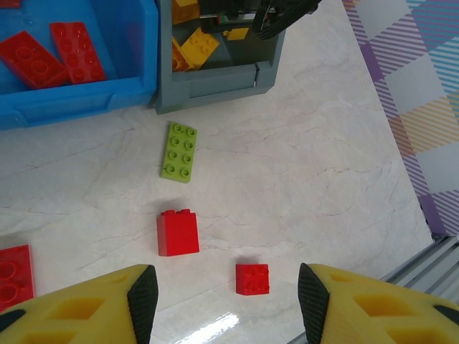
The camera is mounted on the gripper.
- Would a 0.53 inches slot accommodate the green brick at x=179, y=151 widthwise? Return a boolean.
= False
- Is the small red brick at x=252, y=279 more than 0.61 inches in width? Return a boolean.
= True
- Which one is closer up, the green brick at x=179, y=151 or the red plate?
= red plate
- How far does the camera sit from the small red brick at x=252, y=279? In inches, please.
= 12.0
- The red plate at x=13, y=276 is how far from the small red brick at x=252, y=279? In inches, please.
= 8.4
